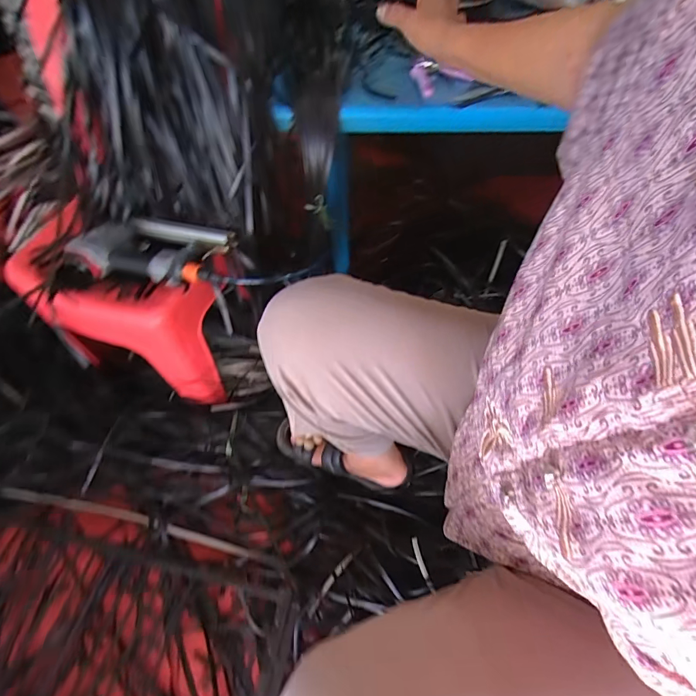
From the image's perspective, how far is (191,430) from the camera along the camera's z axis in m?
0.813

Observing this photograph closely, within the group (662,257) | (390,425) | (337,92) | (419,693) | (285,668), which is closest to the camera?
(662,257)

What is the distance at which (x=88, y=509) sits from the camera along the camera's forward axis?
748mm

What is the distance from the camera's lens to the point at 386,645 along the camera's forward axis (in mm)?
275

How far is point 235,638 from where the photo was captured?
64.2cm

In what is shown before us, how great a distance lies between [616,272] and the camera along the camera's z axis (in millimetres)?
212

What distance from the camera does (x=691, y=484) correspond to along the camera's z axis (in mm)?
154

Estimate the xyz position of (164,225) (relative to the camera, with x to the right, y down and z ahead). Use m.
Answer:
(-0.331, -0.221, 0.706)

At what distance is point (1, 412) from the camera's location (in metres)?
0.906

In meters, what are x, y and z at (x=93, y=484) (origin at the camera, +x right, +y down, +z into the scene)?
(-0.496, 0.267, 0.764)

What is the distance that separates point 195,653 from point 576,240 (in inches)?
30.87

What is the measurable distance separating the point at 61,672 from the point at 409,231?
1222 millimetres

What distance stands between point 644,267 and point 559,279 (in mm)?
61

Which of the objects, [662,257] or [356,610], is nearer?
[662,257]

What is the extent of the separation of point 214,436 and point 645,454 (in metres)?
0.745

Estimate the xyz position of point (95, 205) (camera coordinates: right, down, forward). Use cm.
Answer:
(-47.8, -27.0, 74.2)

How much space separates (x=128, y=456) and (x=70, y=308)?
30.3 centimetres

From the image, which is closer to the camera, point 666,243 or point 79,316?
point 666,243

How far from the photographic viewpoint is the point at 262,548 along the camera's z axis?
707 mm

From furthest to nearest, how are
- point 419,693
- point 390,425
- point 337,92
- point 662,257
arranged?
point 337,92
point 390,425
point 419,693
point 662,257

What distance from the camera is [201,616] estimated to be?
0.660 m

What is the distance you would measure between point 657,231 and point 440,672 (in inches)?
11.49

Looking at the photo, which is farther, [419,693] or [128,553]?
[128,553]
